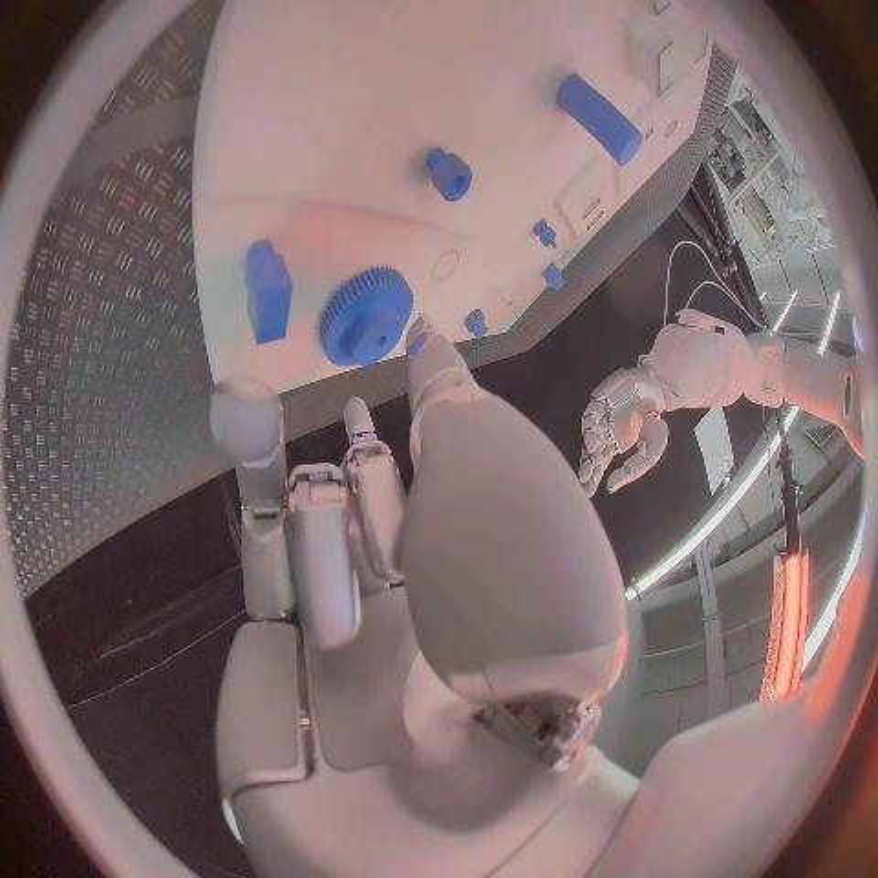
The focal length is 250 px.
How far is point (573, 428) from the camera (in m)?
0.94
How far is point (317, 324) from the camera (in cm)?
12.6
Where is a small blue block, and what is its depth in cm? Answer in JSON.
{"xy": [267, 291], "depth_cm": 6.1}
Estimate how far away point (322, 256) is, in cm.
9.2
